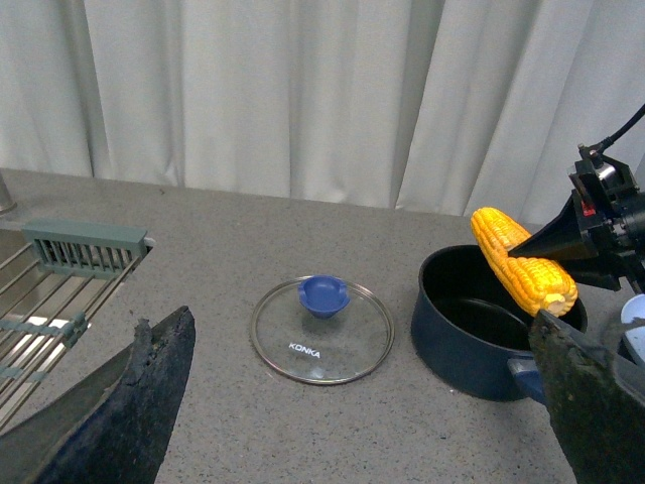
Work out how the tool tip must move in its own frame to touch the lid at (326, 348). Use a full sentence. The hand-frame displacement from the fingertips to the lid at (326, 348) is 0.5 cm left, 25.7 cm down and 25.7 cm forward.
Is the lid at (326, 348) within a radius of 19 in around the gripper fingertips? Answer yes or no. Yes.
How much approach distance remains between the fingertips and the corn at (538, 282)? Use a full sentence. Only counting the approach direction, the corn at (538, 282) is forward of the fingertip plane by 18.0 cm.
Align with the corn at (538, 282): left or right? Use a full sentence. From the hand's current position, the corn at (538, 282) is to the right.
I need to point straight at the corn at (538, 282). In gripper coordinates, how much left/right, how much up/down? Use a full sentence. The alignment correction needed for the corn at (538, 282) in the end effector's frame is 16.0 cm right and 11.4 cm down.
